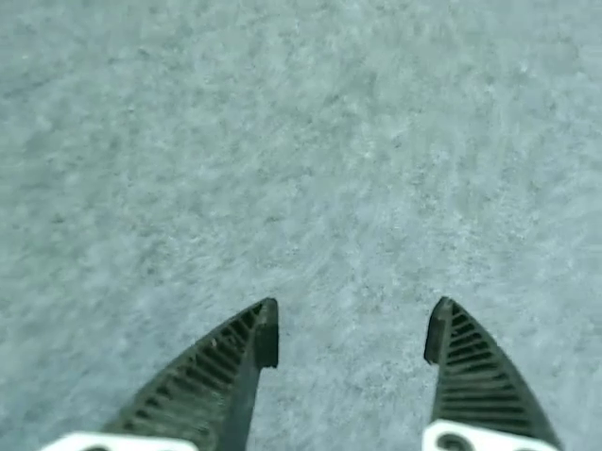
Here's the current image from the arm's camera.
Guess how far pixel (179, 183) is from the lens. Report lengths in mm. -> ~177 millimeters.
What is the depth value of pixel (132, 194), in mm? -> ~172 millimeters.
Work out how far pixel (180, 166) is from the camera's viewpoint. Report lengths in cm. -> ~18 centimeters.
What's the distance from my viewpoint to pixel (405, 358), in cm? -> ~17 centimeters.
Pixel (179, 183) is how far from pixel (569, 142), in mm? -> ~205 millimeters.
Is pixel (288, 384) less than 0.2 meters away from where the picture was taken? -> Yes.
